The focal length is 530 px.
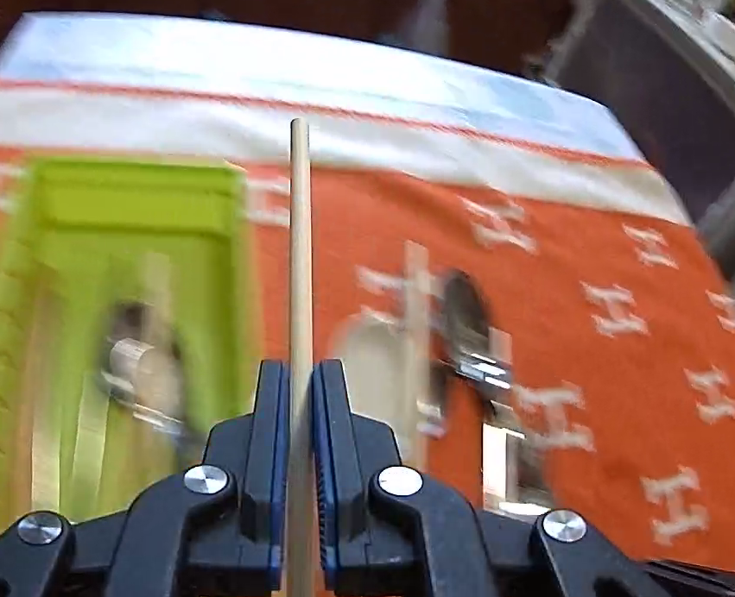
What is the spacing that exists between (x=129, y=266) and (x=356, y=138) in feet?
0.659

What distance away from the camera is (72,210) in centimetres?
25.8

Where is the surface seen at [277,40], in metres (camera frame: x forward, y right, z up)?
(0.457, -0.081, 0.245)

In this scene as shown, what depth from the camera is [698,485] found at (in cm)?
29.7

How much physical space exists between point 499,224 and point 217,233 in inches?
7.98

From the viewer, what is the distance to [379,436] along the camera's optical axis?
0.320 feet

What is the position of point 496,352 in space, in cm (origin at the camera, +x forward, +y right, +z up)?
(30.5, 7.6, -3.2)

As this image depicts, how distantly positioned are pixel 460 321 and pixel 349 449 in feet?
0.694

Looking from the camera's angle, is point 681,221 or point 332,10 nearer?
point 681,221

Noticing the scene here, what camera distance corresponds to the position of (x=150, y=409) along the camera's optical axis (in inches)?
8.39

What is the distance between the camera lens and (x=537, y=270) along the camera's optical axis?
36.2 cm

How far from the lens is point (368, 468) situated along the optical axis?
8.9 centimetres

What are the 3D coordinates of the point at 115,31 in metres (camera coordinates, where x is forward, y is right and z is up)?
(0.400, -0.226, 0.243)

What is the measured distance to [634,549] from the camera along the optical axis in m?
0.257

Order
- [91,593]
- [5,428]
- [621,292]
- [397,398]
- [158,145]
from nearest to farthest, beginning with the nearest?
[91,593] → [5,428] → [397,398] → [158,145] → [621,292]

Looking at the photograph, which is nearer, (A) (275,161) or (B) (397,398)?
(B) (397,398)

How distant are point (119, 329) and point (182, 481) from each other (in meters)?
0.172

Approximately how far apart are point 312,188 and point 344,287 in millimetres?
80

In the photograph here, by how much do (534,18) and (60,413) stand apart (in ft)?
3.927

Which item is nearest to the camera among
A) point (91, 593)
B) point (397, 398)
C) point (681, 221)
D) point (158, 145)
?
point (91, 593)

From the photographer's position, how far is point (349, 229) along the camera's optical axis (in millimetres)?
331

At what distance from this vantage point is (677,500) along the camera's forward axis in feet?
0.935

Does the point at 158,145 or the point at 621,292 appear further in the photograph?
the point at 621,292
